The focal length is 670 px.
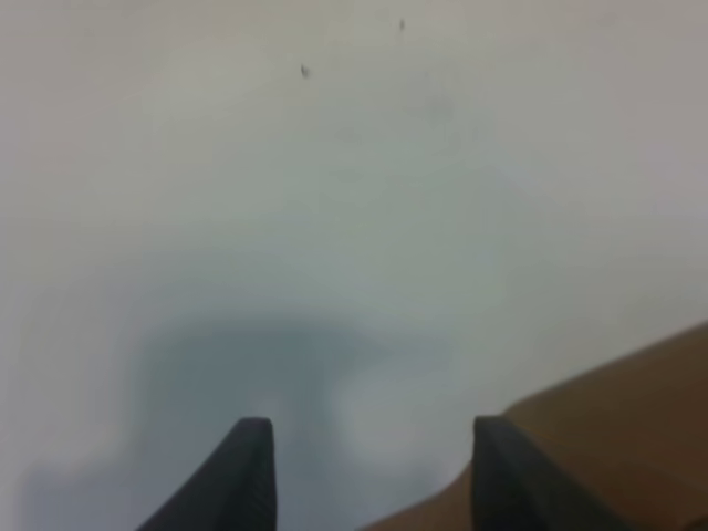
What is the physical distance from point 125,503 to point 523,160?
27.3cm

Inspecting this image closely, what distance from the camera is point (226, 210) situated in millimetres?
376

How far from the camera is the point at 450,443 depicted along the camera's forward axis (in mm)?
329

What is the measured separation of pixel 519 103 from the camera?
1.279 feet

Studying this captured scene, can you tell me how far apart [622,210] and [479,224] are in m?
0.077

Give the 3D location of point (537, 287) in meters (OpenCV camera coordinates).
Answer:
(0.097, 0.013, 0.355)

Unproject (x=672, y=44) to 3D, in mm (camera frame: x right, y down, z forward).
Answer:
(187, -127, 398)

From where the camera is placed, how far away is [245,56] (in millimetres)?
407

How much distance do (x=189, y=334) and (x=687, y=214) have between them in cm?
27.5

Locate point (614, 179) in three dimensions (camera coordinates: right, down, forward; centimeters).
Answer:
(14.5, -4.6, 37.4)

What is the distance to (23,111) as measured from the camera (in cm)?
40.0

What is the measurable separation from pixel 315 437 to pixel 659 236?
8.31 inches

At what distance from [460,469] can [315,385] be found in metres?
0.081

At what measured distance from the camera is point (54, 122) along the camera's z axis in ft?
1.304

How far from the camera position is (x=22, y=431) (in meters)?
0.338

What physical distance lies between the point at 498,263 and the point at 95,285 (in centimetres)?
21.6

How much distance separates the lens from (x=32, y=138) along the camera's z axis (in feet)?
1.293

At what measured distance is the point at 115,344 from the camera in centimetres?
35.2
